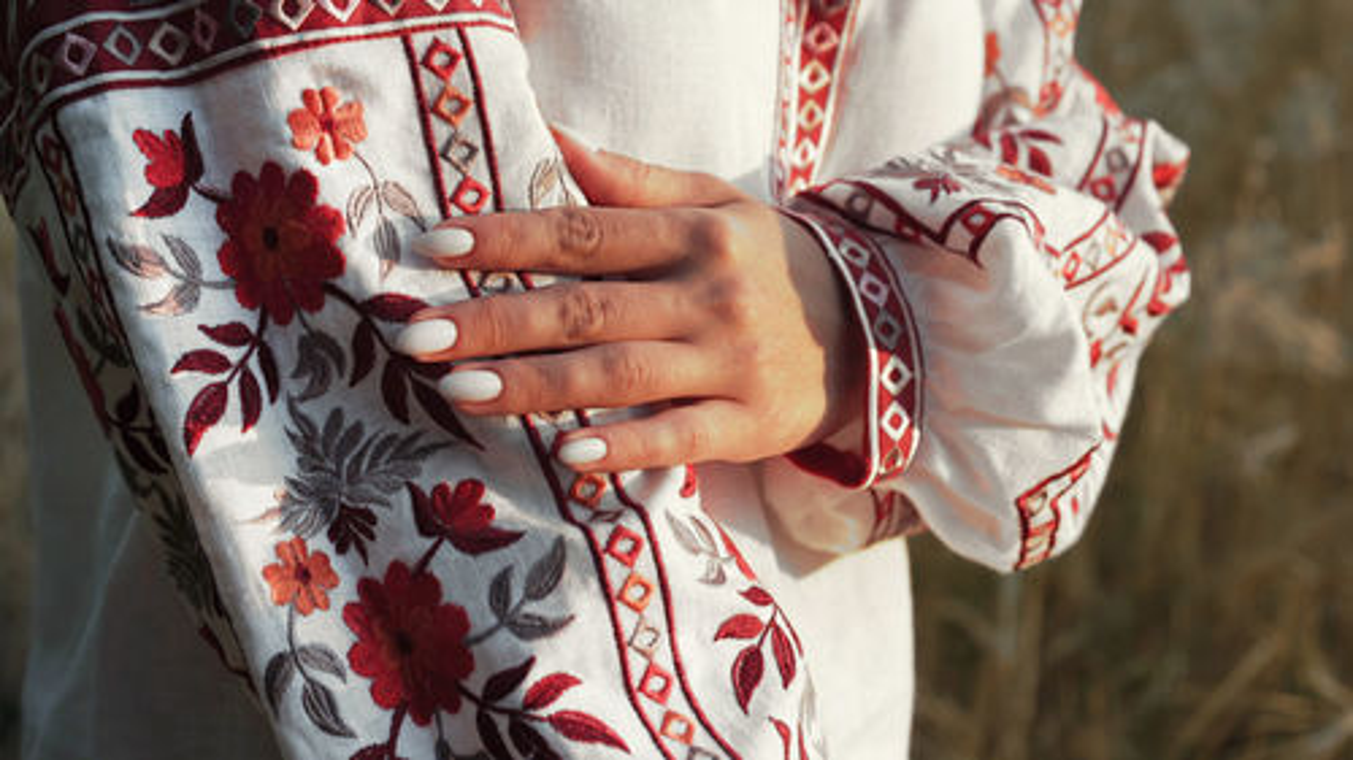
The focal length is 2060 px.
From the camera, how far is pixel (50,174)? Roughly is fine. 564 mm
So which is further, pixel (875,634) or pixel (526,136)? Pixel (875,634)
distance camera the sleeve cuff at (883,358)
Roughly is fine. 640 mm
How far away from the viewer does pixel (447,547) sit? Roughly is fine. 569 mm
how far between the sleeve cuff at (883,358) and pixel (875,634)
Roughly is fine. 133 mm
Not the pixel distance, the real one: how far is pixel (447,547) from pixel (526,136)? Roughly is fine. 116 mm
